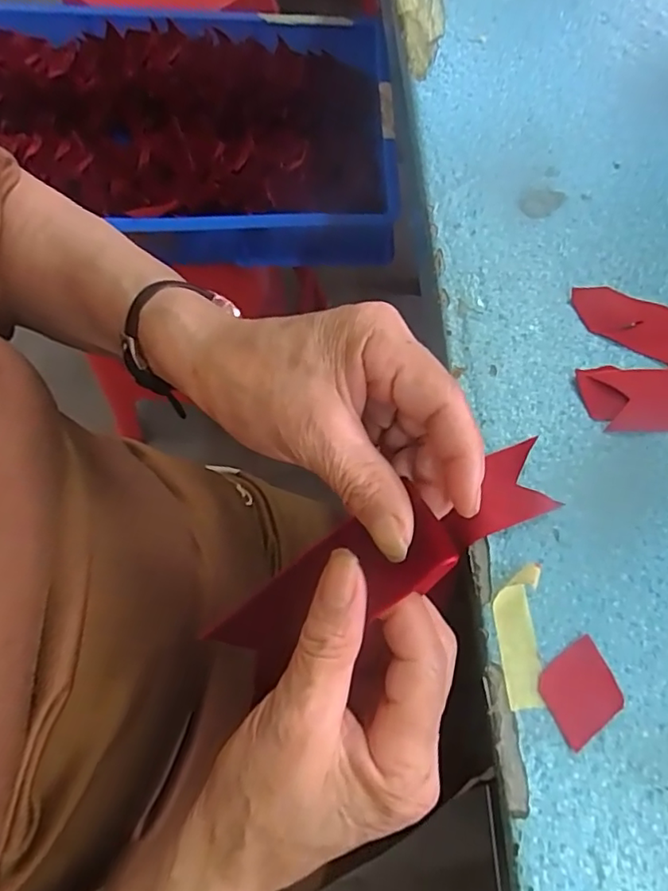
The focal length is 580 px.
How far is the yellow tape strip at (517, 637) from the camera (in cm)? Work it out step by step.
Opposite edges: (518, 570), (521, 712)
Real span ≈ 6.5 cm
Span in pixels = √((521 - 518)² + (712 - 570)²) = 142 px
Distance = focal length × real span / span in pixels = 580 × 6.5 / 142 = 26.5 cm
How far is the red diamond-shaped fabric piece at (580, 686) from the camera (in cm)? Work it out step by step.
Opposite edges: (559, 653), (601, 730)
Real span ≈ 4.0 cm
Span in pixels = √((601 - 559)² + (730 - 653)²) = 88 px
Distance = focal length × real span / span in pixels = 580 × 4.0 / 88 = 26.4 cm
